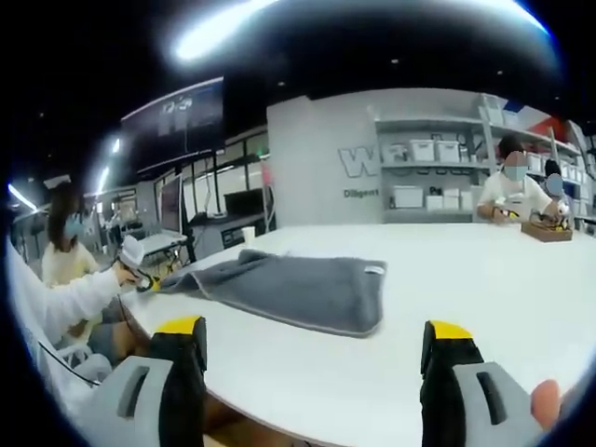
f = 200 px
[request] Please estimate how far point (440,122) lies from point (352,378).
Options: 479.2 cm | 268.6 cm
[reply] 268.6 cm
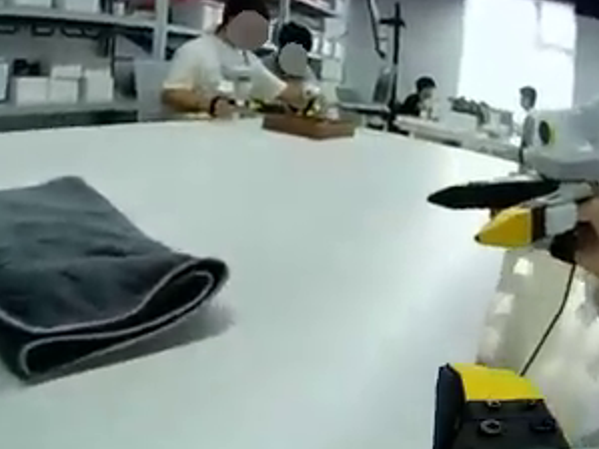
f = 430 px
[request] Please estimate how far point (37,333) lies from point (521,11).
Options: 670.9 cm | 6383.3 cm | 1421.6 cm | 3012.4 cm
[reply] 670.9 cm
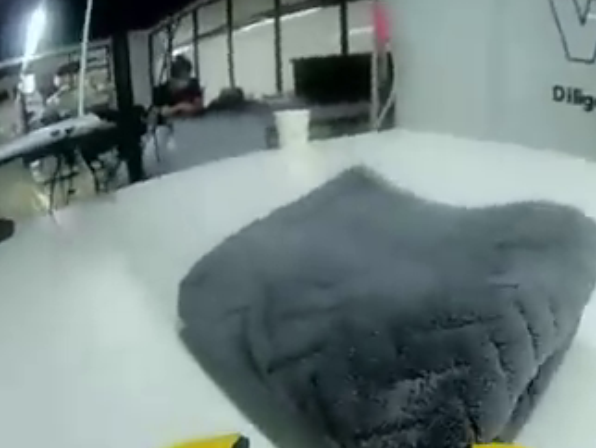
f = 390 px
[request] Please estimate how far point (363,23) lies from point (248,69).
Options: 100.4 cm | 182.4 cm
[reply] 182.4 cm
